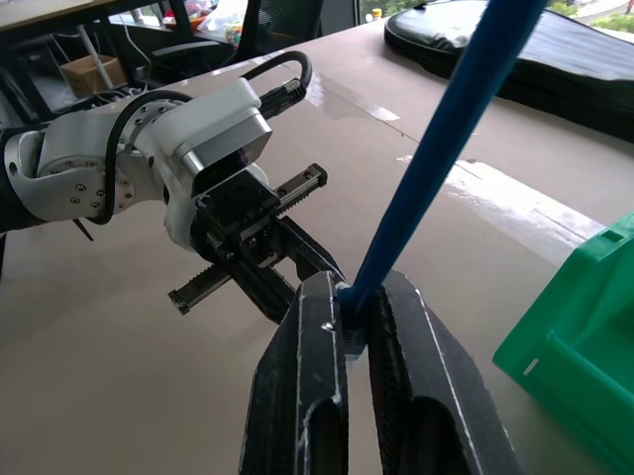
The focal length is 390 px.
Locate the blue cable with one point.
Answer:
[447,138]

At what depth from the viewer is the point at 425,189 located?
0.061m

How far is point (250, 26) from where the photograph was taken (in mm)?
1140

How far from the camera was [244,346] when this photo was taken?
0.786 ft

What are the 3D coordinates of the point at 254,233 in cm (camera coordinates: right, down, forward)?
(-2.8, -0.3, 19.3)

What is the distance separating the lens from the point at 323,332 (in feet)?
0.227

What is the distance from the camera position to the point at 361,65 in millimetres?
570

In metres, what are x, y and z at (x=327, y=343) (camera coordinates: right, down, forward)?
(0.003, 0.018, 0.067)

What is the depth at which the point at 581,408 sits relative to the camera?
7.14 inches

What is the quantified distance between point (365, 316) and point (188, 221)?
148 millimetres

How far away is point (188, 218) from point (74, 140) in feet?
0.330

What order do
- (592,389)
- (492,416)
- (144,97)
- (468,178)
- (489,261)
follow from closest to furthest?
(492,416) < (592,389) < (144,97) < (489,261) < (468,178)

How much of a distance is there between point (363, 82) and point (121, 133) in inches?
15.16

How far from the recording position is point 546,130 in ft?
1.379

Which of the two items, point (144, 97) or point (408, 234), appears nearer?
point (408, 234)

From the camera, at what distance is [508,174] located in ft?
1.199

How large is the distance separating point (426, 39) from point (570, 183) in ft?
1.086

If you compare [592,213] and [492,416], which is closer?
[492,416]
